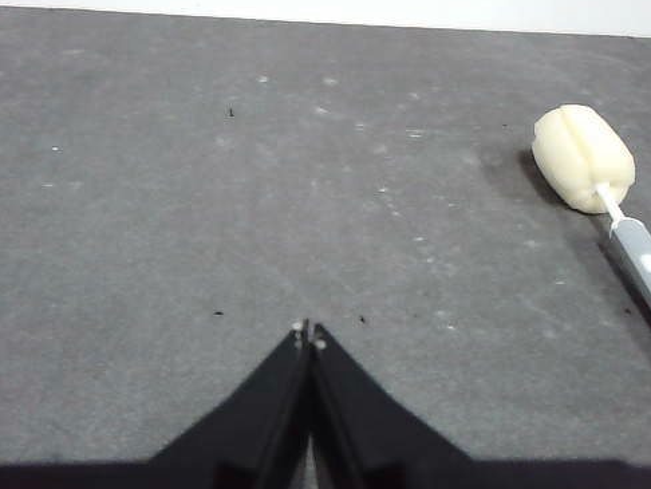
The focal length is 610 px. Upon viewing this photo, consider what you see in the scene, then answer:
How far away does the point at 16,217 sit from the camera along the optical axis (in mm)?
353

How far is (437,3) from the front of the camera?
2.391 ft

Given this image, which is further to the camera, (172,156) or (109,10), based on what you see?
(109,10)

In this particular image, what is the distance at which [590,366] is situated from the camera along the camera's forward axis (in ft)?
0.97

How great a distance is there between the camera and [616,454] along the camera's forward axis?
25.7cm

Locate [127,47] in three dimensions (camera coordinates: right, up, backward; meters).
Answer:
(-0.199, 0.198, -0.602)

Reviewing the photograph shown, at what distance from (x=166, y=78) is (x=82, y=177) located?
0.603 feet

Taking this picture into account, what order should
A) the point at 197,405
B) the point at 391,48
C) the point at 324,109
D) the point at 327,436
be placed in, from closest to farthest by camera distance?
1. the point at 327,436
2. the point at 197,405
3. the point at 324,109
4. the point at 391,48

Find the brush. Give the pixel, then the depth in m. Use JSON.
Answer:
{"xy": [622, 221], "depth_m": 0.370}

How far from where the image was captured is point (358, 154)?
18.00 inches

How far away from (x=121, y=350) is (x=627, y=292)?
0.891 feet

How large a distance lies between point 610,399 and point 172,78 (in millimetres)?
439

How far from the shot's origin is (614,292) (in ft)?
1.14

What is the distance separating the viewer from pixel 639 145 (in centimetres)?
51.3

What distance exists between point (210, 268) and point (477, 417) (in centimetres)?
15.5

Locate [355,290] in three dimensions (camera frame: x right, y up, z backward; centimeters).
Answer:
(1.6, -2.4, -32.8)

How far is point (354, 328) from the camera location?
30.3cm

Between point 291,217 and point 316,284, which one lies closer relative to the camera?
point 316,284
